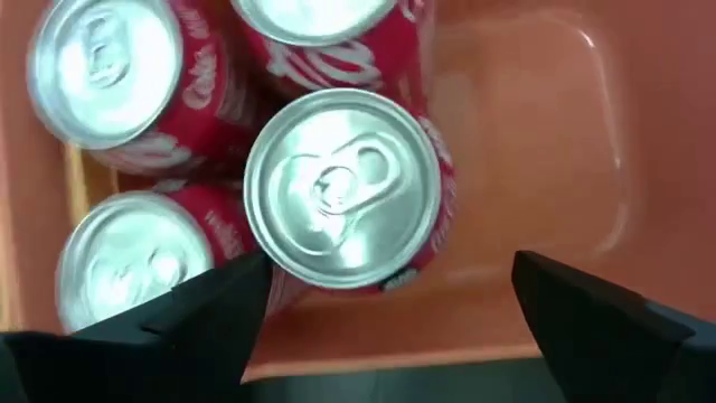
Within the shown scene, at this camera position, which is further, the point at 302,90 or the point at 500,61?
the point at 500,61

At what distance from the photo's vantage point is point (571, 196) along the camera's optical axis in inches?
7.63

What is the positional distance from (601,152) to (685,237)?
5.5cm

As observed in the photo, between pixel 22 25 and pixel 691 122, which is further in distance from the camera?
pixel 691 122

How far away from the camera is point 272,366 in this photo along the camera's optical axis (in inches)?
5.68

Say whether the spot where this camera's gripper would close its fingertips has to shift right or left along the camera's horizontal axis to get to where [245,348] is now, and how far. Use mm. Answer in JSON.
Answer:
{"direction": "left", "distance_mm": 39}

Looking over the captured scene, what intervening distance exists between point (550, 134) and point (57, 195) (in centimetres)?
22.7

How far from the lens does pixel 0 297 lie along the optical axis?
0.381 feet

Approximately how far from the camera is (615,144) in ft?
0.622

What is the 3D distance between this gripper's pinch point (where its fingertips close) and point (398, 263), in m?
0.018

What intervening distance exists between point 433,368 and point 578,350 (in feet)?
0.484

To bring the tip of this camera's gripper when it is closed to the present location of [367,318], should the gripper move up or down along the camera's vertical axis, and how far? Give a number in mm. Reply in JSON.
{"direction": "down", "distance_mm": 36}

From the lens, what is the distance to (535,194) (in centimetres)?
19.7

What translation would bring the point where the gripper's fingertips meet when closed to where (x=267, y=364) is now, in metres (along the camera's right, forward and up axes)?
(-0.048, 0.036, -0.045)

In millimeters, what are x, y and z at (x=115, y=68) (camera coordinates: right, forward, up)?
(-72, 105, 40)

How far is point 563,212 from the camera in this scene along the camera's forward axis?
19.5 centimetres

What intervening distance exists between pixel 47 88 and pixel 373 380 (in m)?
0.205

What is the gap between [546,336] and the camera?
90mm

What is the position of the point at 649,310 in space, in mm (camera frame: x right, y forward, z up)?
(55, 68, -20)

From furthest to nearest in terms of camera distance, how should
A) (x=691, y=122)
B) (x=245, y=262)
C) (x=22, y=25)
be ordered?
(x=691, y=122)
(x=22, y=25)
(x=245, y=262)

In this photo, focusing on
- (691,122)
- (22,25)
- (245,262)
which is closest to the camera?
(245,262)

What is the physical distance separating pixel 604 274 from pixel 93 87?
0.226 metres

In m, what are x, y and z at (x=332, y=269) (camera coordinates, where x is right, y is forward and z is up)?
(-0.007, 0.094, -0.017)

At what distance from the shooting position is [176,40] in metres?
0.105

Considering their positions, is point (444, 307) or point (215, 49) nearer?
point (215, 49)

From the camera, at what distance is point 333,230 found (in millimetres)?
95
